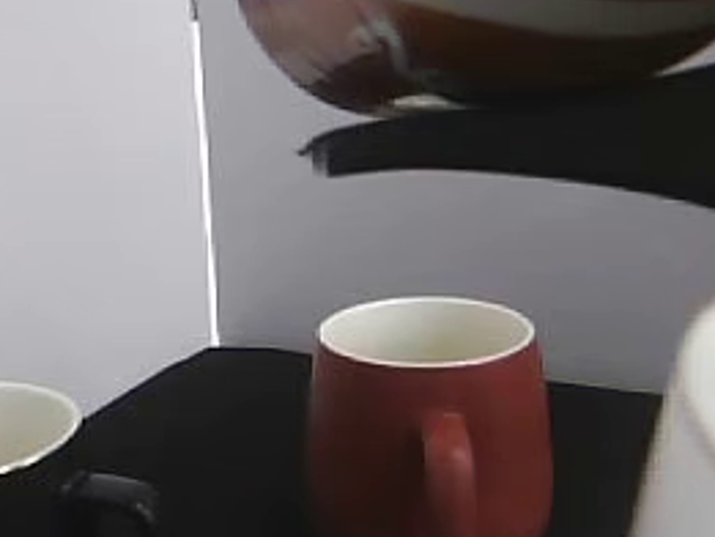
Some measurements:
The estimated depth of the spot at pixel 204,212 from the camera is 77 cm.
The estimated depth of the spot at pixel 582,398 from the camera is 69 cm.
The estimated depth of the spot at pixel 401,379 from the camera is 49 cm.
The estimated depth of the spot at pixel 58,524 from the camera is 40 cm.
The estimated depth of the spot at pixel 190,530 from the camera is 54 cm.
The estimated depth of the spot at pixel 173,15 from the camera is 73 cm.
